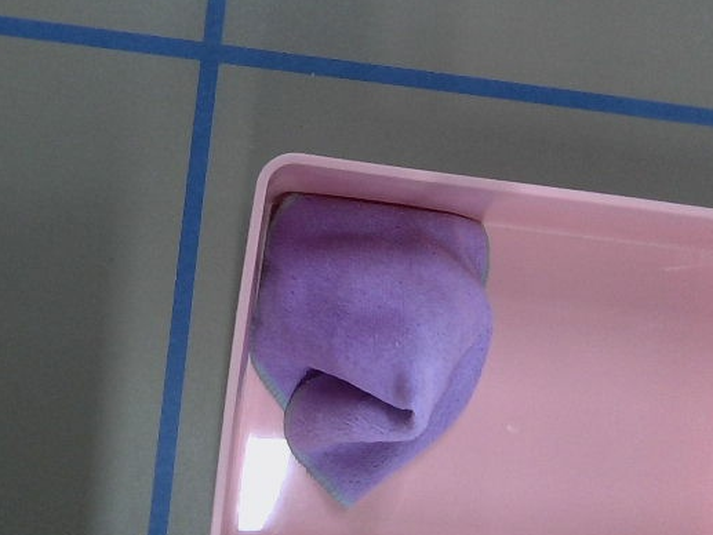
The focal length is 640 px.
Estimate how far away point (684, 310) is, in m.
0.368
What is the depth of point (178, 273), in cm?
34.6
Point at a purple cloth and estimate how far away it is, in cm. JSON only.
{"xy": [370, 338], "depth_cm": 26.4}
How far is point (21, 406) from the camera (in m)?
0.339
